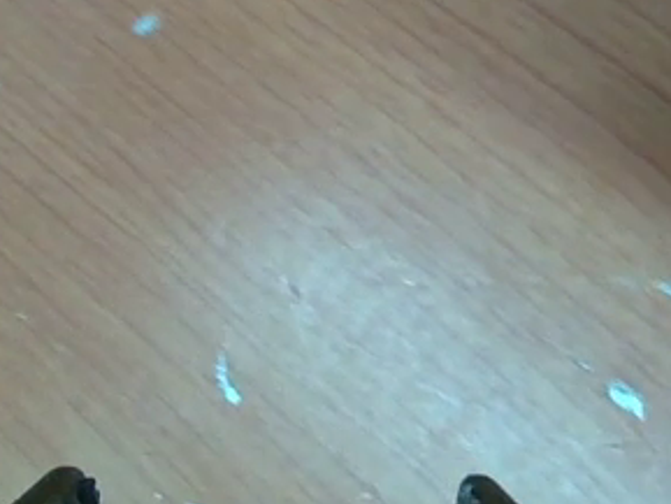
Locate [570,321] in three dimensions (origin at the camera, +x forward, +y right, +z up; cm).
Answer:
(14.2, 3.5, -1.0)

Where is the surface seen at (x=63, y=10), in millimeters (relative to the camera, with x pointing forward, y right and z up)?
(173, -53, 47)

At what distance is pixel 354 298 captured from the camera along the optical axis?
0.519ft

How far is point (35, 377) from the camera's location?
0.658 feet

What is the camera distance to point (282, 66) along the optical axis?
15.4cm

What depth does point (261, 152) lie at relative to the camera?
0.160m

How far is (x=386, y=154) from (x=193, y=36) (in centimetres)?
4.2

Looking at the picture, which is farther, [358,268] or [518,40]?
[358,268]

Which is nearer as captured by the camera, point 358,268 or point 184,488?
point 358,268

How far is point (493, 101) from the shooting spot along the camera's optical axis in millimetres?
139

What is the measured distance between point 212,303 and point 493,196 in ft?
0.195

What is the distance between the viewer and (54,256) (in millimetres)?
189

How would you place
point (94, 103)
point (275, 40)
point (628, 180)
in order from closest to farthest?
point (628, 180), point (275, 40), point (94, 103)

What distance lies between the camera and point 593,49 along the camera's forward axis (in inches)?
5.14

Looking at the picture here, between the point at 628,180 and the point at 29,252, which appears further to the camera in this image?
the point at 29,252

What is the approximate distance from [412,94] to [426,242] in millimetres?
24

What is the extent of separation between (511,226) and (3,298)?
4.63 inches

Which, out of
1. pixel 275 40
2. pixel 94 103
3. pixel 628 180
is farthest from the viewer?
pixel 94 103

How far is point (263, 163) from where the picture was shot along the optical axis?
0.160 m

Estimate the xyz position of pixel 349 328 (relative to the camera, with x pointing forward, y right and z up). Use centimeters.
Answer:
(16.0, 0.2, -1.3)

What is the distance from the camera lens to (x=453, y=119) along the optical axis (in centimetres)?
14.2

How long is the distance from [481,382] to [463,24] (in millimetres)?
57
